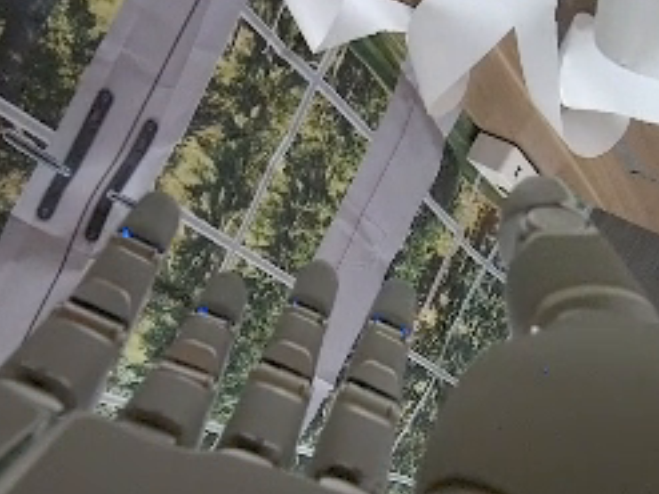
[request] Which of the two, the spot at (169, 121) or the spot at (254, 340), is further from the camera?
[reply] spot at (254, 340)
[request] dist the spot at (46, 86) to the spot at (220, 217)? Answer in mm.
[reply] 207
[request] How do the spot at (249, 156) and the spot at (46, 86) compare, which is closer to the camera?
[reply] spot at (46, 86)
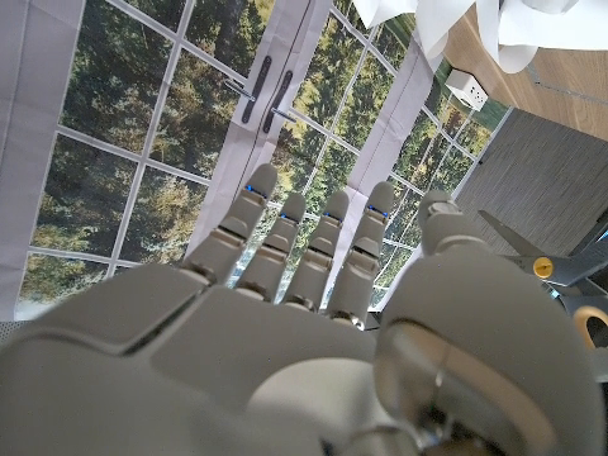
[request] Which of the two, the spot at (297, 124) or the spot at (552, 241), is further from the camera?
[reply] spot at (552, 241)
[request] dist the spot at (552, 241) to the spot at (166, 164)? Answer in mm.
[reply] 2066
